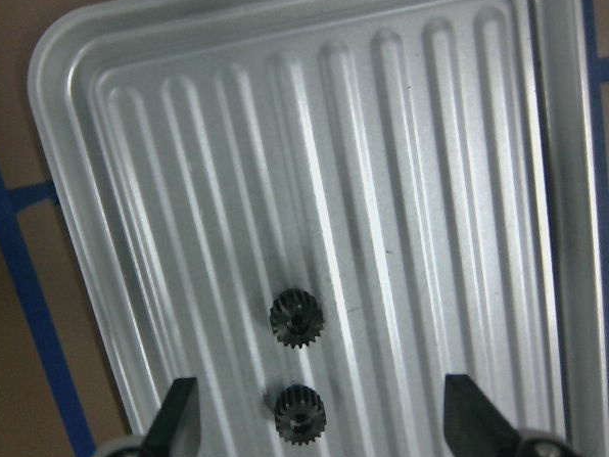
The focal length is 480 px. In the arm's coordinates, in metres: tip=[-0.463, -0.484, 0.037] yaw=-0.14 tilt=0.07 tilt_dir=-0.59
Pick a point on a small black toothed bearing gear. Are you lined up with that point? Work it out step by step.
Small black toothed bearing gear: pixel (300, 421)
Spot straight below the gripper: (305, 341)
Offset right in the picture ≈ -0.002 m
Offset up in the picture ≈ -0.034 m
Picture right, in the arm's axes = (cos(yaw), sin(yaw)) = (cos(-0.14), sin(-0.14)) = (0.990, -0.140)
Picture up, in the arm's axes = (-sin(yaw), cos(yaw)) = (0.140, 0.990)
Move = offset right · picture right + offset up · picture up = -0.002 · (0.990, -0.140) + (-0.034) · (0.140, 0.990) = (-0.007, -0.033) m
Goal = tip + move = (-0.463, -0.484) + (-0.007, -0.033) = (-0.470, -0.517) m
Length of the move = √((-0.007)² + (-0.033)²) = 0.034 m
Lined up (within 0.02 m)? 0.034 ≥ 0.02, so no
